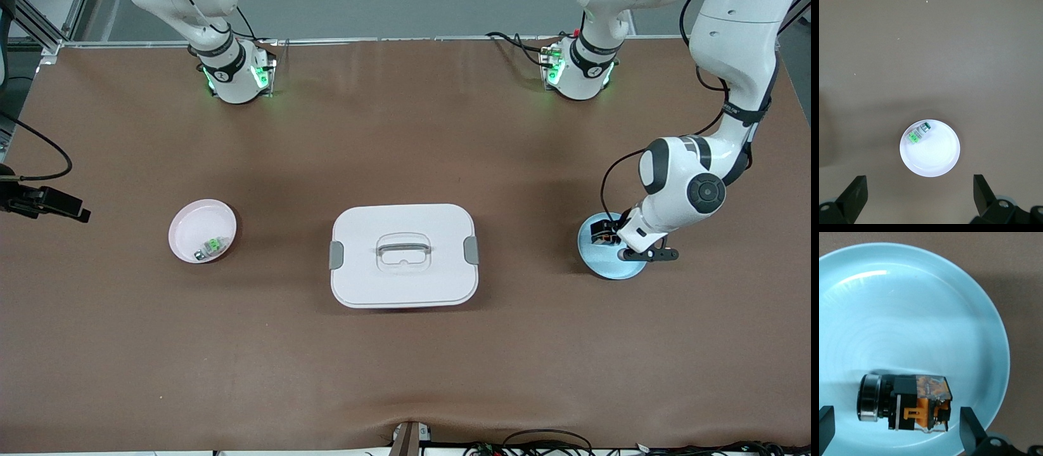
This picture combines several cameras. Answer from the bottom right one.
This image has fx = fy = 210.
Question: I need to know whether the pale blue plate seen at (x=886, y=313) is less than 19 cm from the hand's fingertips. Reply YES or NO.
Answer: YES.

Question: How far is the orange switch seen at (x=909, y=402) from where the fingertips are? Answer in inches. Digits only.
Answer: 1

